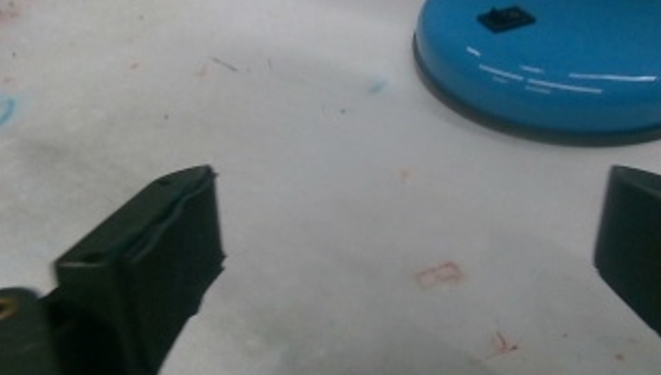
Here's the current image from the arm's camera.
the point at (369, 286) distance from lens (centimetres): 15
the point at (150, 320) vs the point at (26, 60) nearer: point at (150, 320)
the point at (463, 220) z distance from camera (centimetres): 16
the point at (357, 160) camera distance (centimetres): 19
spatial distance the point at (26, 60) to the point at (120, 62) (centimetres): 6
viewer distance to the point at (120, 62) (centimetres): 27
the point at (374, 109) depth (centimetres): 21
